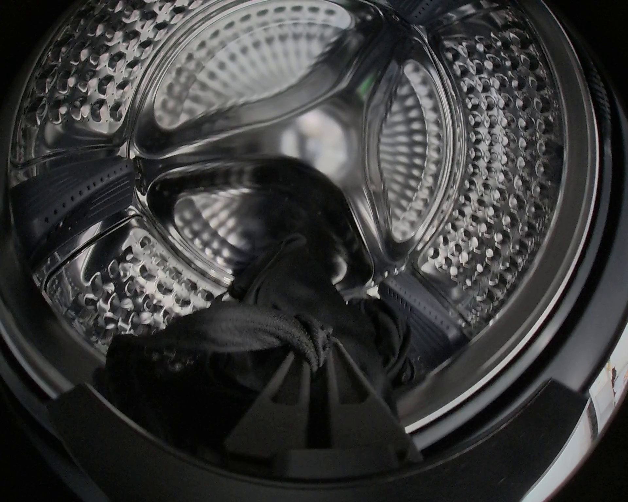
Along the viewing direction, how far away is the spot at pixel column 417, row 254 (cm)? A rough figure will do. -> 29 cm
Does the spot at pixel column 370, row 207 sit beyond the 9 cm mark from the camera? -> Yes
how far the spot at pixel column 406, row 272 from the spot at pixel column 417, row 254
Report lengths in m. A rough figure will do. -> 0.04 m
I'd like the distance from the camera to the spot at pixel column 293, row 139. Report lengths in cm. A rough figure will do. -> 16 cm
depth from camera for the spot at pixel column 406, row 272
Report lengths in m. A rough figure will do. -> 0.29 m
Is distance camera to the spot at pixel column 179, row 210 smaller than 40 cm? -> Yes
